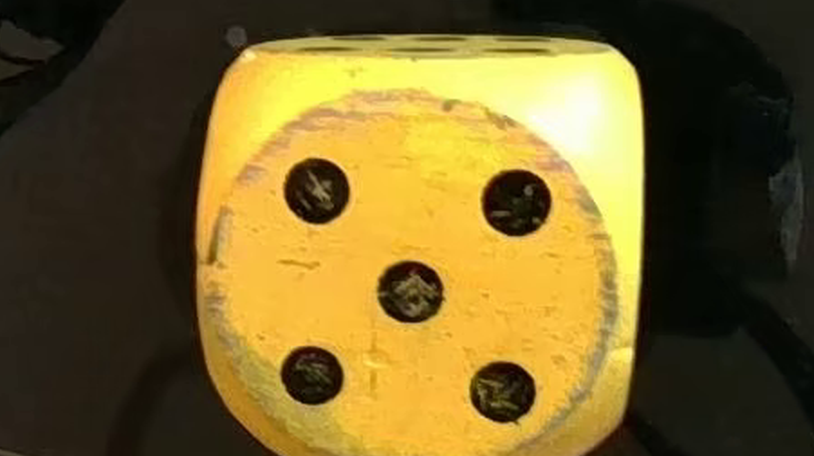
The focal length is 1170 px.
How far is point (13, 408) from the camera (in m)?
0.208
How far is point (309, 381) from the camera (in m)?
0.147
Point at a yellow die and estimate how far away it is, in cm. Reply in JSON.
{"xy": [421, 168], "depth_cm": 13.5}
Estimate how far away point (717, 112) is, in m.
0.175
